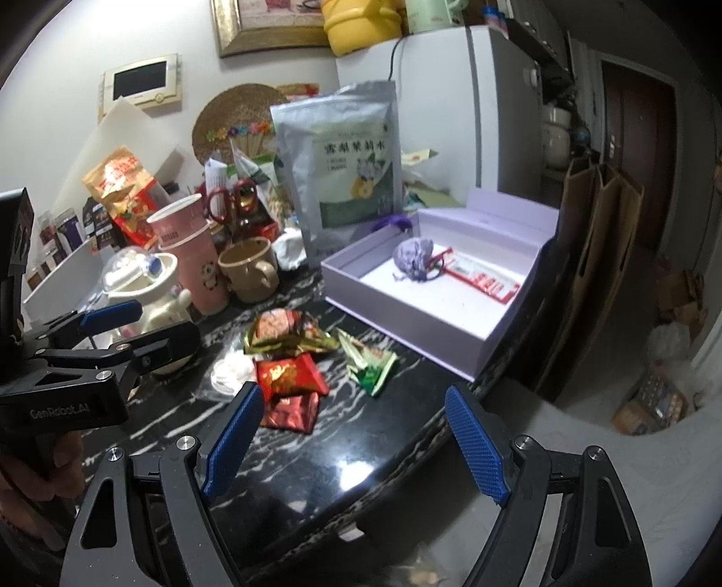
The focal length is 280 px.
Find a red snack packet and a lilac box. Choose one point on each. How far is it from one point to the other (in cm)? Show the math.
Red snack packet: at (284, 378), depth: about 24.7 cm
Lilac box: at (442, 319), depth: about 24.2 cm
Offset across the image: about 15.4 cm
Depth offset = 24.7 - 24.2 = 0.5 cm
Distance = sqrt(offset across the image^2 + depth offset^2) = sqrt(15.4^2 + 0.5^2) = 15.4 cm
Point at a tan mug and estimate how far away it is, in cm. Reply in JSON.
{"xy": [249, 263], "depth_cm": 35.6}
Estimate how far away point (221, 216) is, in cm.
36.2
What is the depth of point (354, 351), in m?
0.271
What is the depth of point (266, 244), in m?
0.403
